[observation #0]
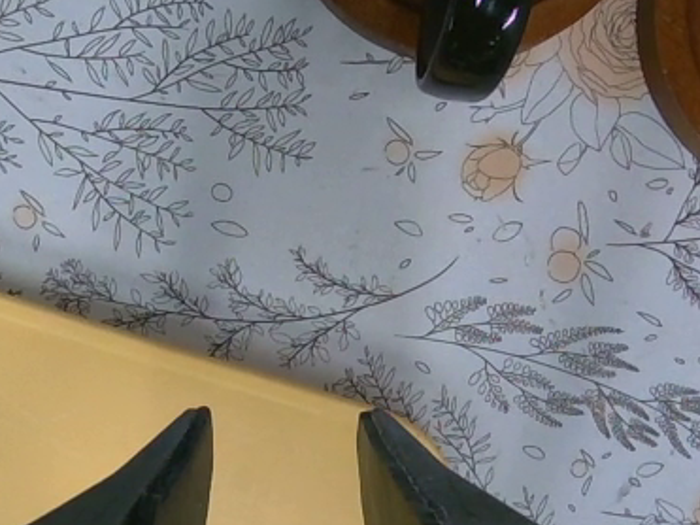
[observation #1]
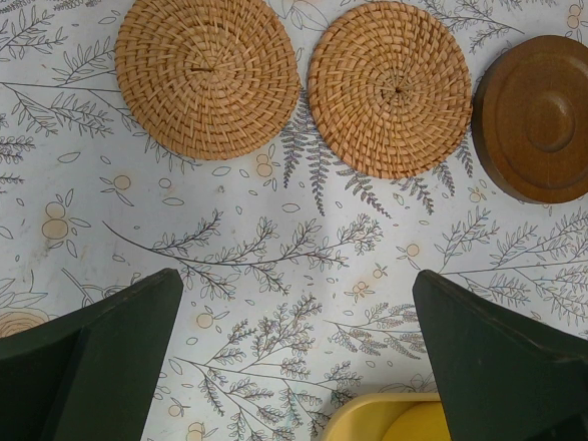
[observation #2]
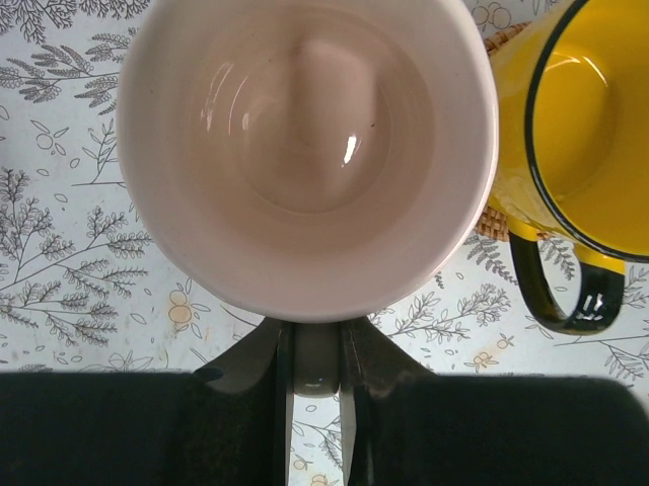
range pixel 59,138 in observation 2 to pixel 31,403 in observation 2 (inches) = 8.4
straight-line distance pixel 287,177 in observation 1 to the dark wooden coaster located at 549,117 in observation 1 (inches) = 7.1
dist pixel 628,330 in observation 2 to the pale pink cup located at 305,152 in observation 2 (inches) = 8.6
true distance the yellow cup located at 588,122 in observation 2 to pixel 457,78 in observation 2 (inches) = 5.2
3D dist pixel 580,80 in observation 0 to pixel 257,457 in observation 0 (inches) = 6.1
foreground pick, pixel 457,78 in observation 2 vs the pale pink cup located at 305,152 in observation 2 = pixel 457,78 in observation 2
